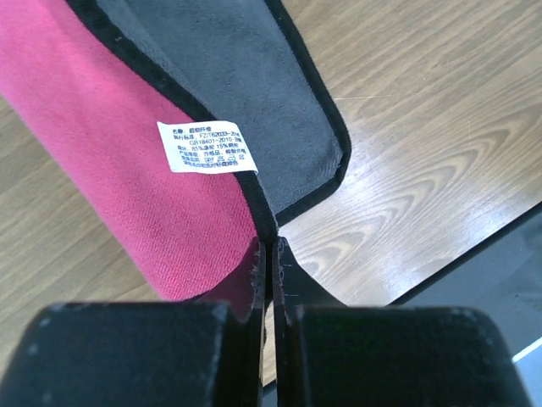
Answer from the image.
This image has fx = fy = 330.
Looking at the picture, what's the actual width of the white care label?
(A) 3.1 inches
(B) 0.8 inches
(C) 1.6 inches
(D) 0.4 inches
B
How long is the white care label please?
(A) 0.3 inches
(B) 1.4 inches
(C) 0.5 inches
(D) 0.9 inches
B
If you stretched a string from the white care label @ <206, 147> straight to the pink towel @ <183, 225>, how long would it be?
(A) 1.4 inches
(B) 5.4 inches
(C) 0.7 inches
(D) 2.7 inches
D
